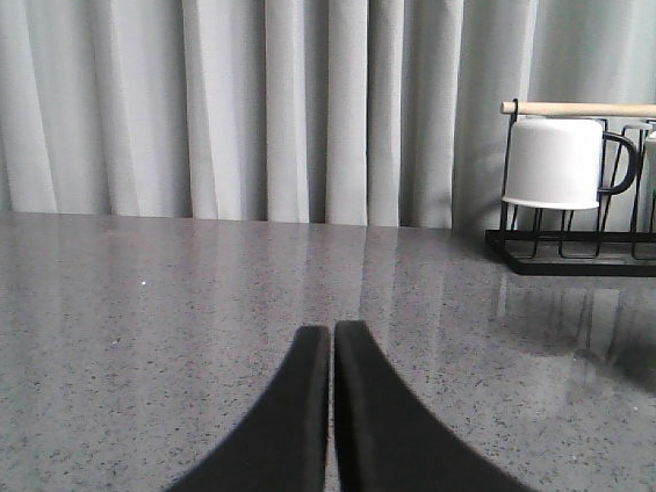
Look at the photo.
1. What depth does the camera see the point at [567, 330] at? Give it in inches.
Depth: 19 inches.
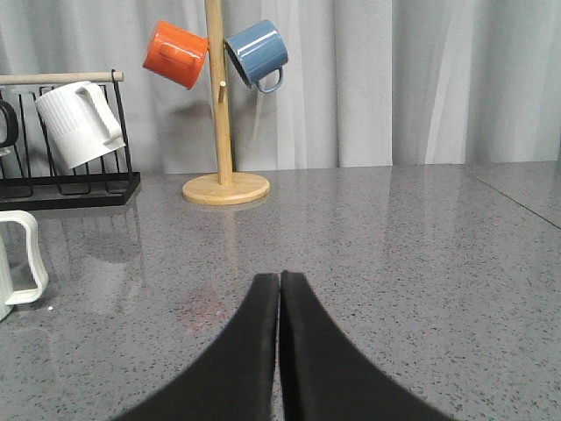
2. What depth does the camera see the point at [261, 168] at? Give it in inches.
Depth: 30 inches.
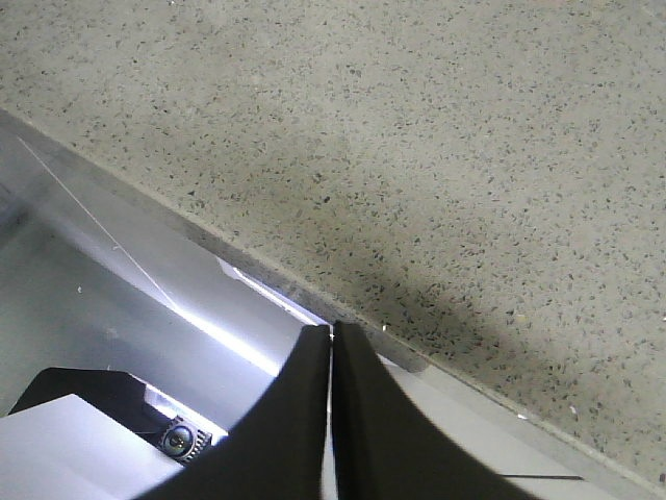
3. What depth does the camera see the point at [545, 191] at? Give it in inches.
Depth: 10 inches.
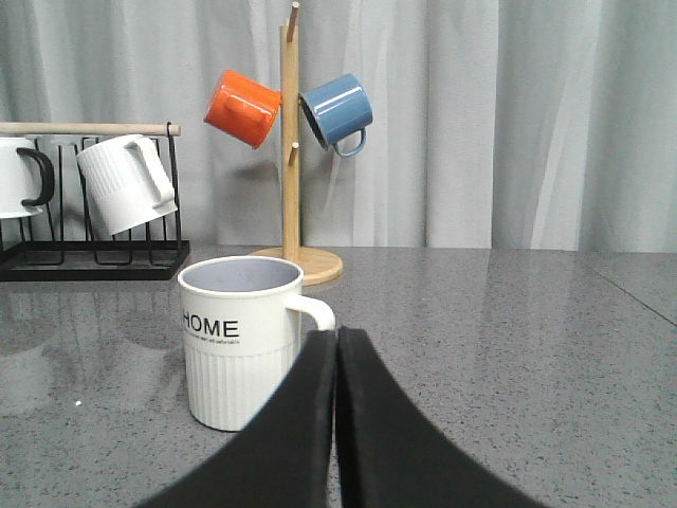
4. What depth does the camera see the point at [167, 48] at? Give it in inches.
Depth: 29 inches.
